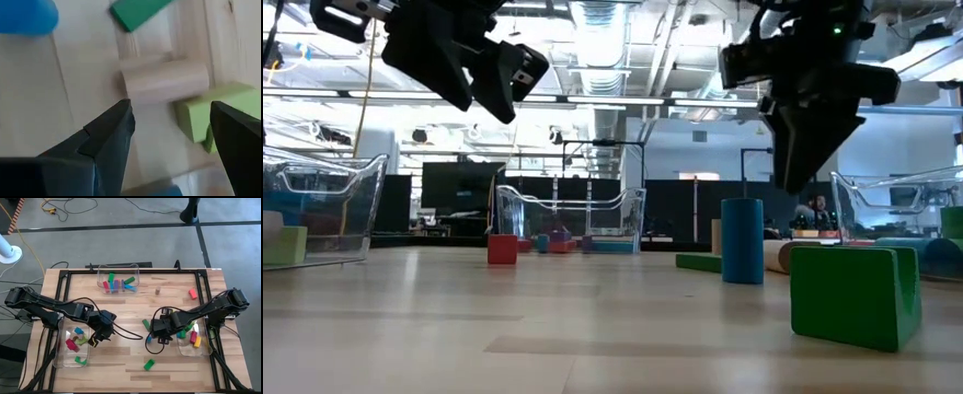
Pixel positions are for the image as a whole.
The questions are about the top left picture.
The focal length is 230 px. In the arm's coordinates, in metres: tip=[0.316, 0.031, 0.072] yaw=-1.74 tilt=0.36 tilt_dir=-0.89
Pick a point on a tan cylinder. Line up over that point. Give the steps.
Tan cylinder: pixel (164, 80)
Where the gripper would land: (150, 90)
Offset right in the picture ≈ 0.010 m
Offset up in the picture ≈ 0.006 m
Picture right, in the arm's axes = (cos(yaw), sin(yaw)) = (cos(-1.74), sin(-1.74)) = (-0.168, -0.986)
Picture up, in the arm's axes = (-sin(yaw), cos(yaw)) = (0.986, -0.168)
Move = offset right × picture right + offset up × picture up = 0.010 × (-0.168, -0.986) + 0.006 × (0.986, -0.168) = (0.004, -0.011) m
Target = tip + move = (0.316, 0.031) + (0.004, -0.011) = (0.320, 0.020) m
Length of the move = √(0.004² + (-0.011)²) = 0.012 m
Lined up already (within 0.02 m)? 0.012 < 0.02, so yes
